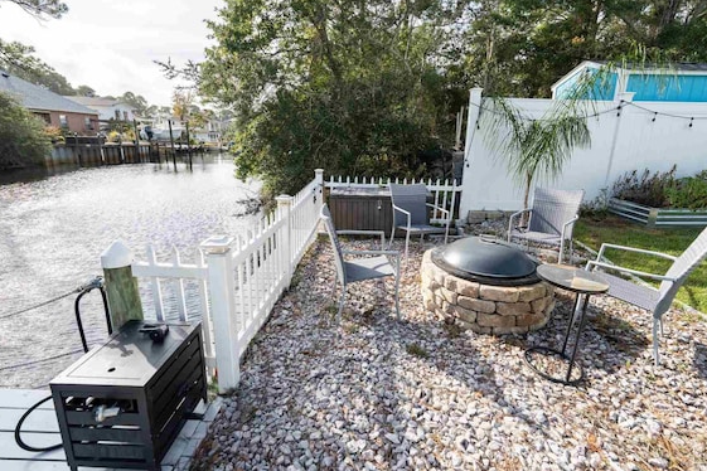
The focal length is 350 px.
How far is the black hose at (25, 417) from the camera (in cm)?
181.6
